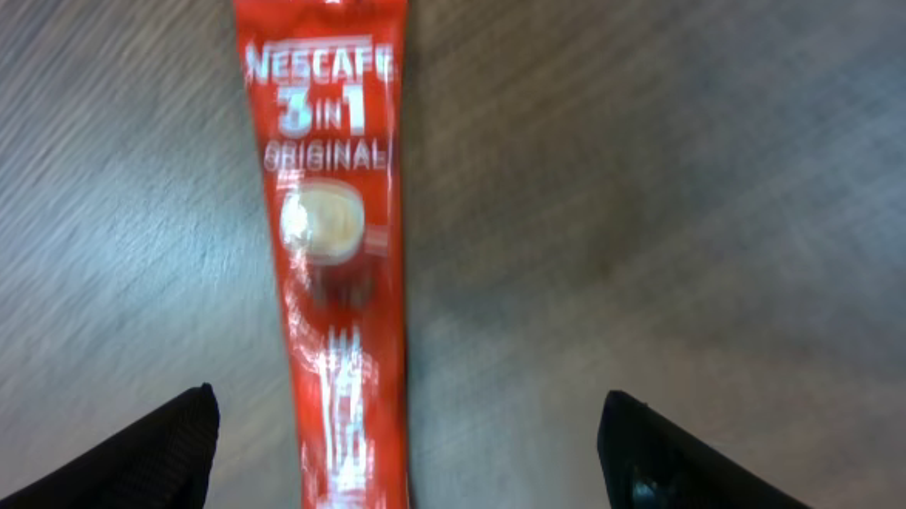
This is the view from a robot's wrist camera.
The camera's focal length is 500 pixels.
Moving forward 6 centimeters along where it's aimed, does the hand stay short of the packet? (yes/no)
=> no
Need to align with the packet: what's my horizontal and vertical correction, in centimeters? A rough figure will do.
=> left: 2, up: 7
